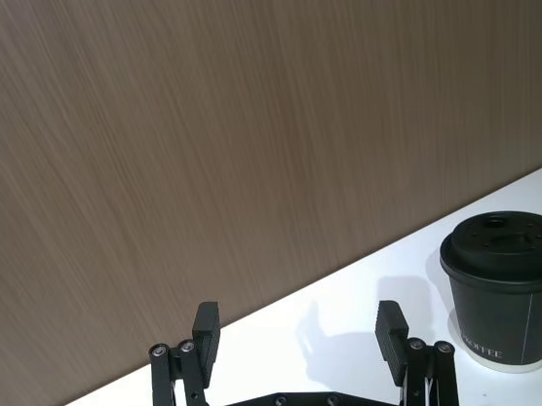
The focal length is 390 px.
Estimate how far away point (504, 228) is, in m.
0.28
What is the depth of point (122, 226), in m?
0.36
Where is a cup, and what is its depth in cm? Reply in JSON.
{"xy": [512, 263], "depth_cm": 24.5}
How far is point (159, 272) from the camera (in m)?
0.39
